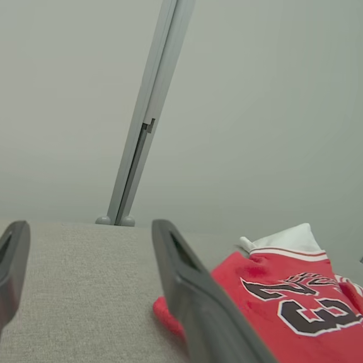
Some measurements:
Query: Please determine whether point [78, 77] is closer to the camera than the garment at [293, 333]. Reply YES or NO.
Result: NO
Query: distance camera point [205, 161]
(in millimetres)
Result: Roughly 863 millimetres from the viewpoint.
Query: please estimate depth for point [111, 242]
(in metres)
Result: About 0.432 metres.
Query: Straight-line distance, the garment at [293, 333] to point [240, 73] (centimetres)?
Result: That's roughly 64.1 centimetres.
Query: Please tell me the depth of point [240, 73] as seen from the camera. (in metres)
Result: 0.804 metres from the camera.
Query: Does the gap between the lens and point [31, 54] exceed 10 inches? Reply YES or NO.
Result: YES
